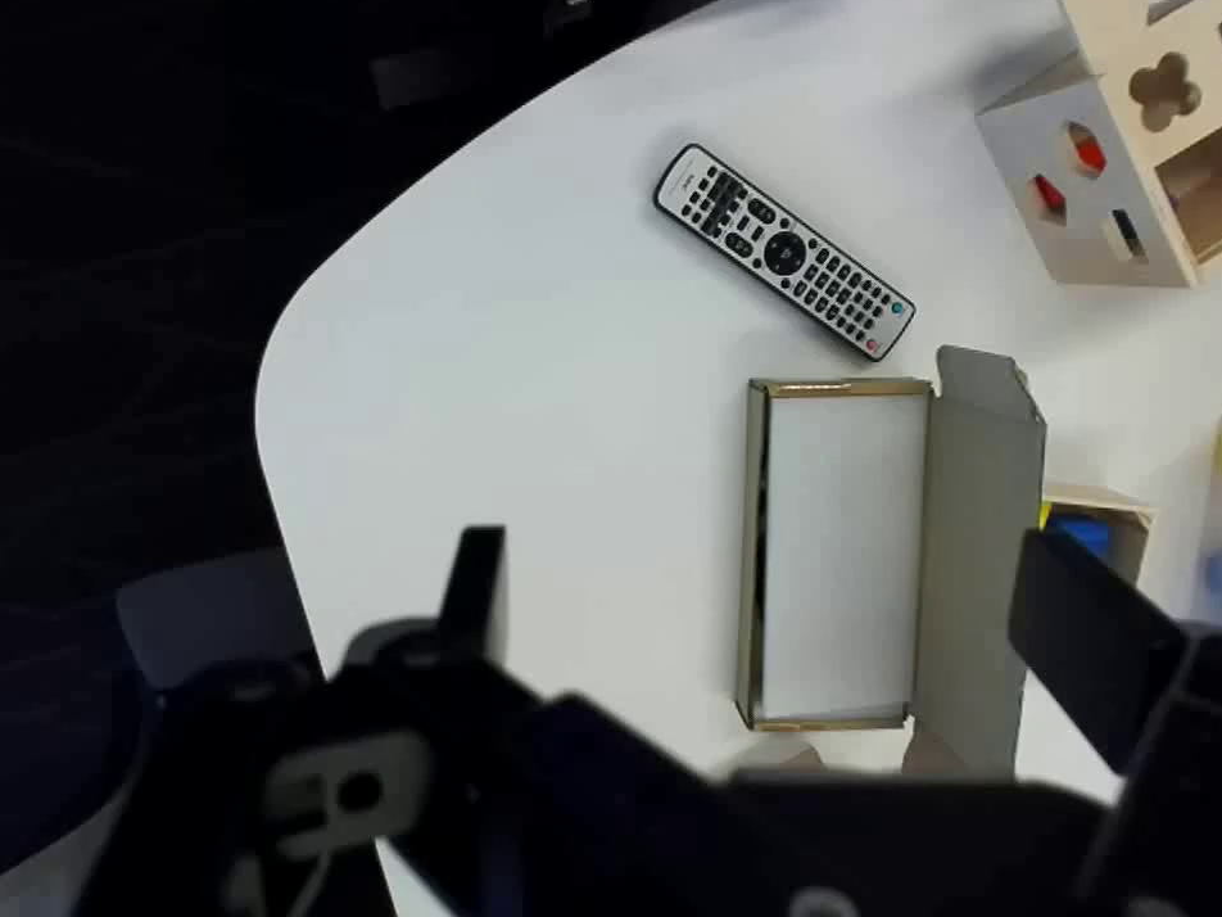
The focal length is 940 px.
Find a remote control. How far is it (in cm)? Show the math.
Pixel: (707, 195)
Endpoints: (667, 168), (901, 334)
Apparent size = sqrt((901 - 667)**2 + (334 - 168)**2) = 287 px
Real size ~ 20.5 cm
Distance from the camera = focal length * real size / apparent size = 940 * 20.5 / 287 = 67.1 cm
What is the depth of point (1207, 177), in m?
0.652
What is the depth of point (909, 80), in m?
0.666
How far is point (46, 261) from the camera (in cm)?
134.3
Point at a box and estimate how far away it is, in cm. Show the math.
Pixel: (890, 465)
Endpoints: (874, 725), (899, 379)
Apparent size = sqrt((899 - 874)**2 + (725 - 379)**2) = 347 px
Real size ~ 26.0 cm
Distance from the camera = focal length * real size / apparent size = 940 * 26.0 / 347 = 70.4 cm
